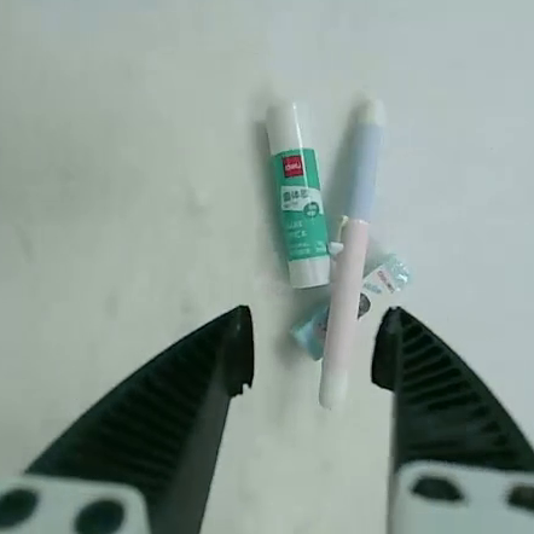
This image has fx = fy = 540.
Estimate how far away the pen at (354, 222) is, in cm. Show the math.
Actual size ~ 14.7 cm
Opposite edges: (329, 408), (371, 100)
Size in the image = sqrt((371 - 329)**2 + (408 - 100)**2) = 311 px
Distance = focal length * actual size / size in the image = 540 * 14.7 / 311 = 25.5 cm
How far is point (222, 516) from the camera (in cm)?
24.5
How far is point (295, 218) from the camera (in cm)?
24.3
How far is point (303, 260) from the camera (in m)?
0.24
